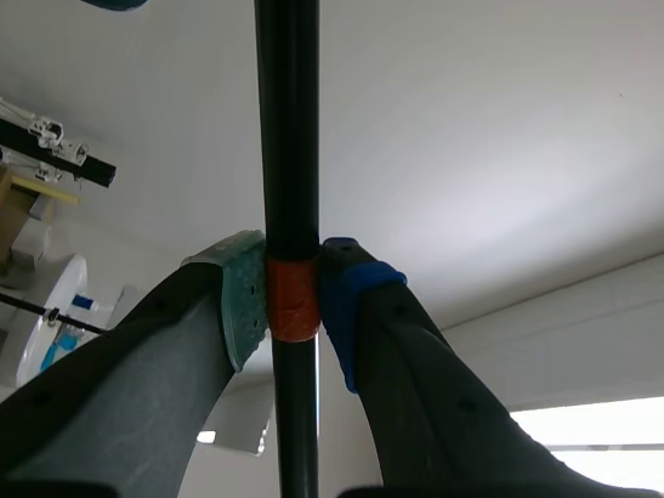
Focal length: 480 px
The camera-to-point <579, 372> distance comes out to 1.84 metres.
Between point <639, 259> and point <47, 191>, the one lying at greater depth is point <47, 191>.
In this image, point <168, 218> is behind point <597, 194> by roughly 0.76 metres.
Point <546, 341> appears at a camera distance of 2.04 metres.
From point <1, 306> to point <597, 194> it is 2.45 metres.
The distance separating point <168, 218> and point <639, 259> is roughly 2.04 metres.
